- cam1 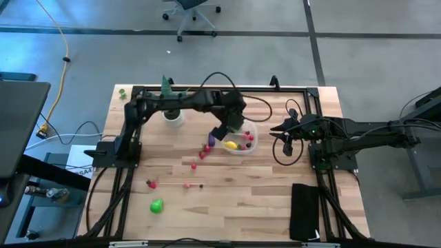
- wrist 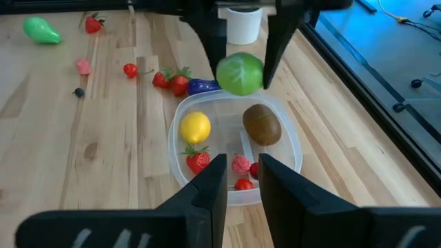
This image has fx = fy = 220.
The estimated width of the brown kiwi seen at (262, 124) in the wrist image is 49 mm.
